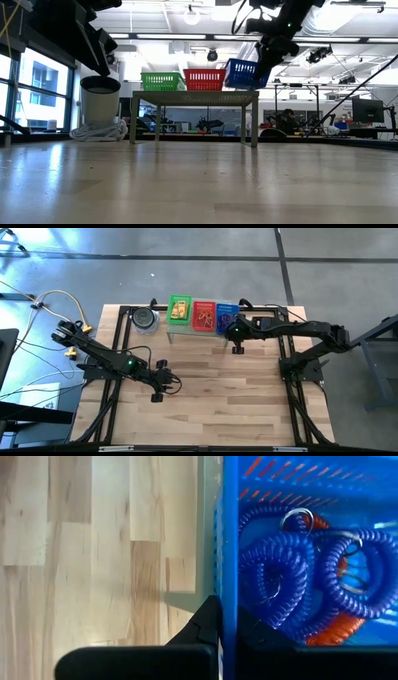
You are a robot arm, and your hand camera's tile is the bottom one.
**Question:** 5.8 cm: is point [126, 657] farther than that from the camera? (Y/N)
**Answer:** N

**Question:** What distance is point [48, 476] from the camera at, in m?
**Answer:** 0.227 m

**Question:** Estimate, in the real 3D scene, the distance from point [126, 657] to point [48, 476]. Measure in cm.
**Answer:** 27.9 cm

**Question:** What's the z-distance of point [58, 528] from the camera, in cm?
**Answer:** 22.4 cm

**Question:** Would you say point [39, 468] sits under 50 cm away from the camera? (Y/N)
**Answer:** Y

